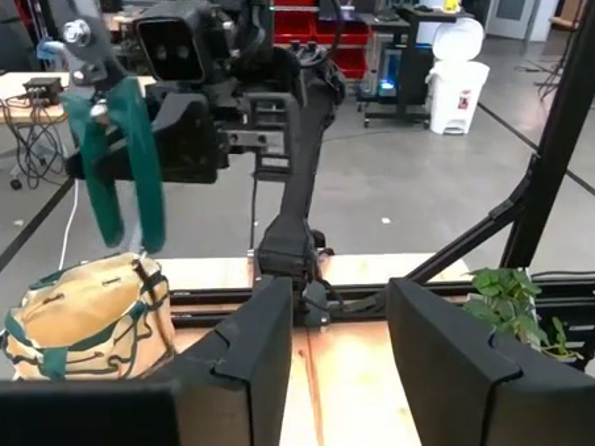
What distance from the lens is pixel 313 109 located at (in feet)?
2.125

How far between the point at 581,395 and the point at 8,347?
61.8 centimetres

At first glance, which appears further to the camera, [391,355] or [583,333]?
[583,333]

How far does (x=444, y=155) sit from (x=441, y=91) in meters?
0.618

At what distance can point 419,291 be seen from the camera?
0.093 meters

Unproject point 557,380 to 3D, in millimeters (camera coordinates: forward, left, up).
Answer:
(56, -35, -21)

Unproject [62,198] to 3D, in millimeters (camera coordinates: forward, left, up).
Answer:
(2758, 1517, 161)

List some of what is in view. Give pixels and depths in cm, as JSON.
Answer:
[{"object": "gardening bag", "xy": [90, 320], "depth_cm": 56.9}]

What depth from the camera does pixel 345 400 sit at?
23.24 inches

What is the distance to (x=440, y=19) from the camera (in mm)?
3536

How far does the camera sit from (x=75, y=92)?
0.724 feet

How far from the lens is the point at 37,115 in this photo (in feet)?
5.775

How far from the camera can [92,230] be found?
2.445 m

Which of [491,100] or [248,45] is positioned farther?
[491,100]

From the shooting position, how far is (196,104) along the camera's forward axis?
0.886 feet

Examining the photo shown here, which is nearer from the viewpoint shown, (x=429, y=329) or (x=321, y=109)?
(x=429, y=329)

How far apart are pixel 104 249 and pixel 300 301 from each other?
1921 millimetres

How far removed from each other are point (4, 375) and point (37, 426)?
195.8cm
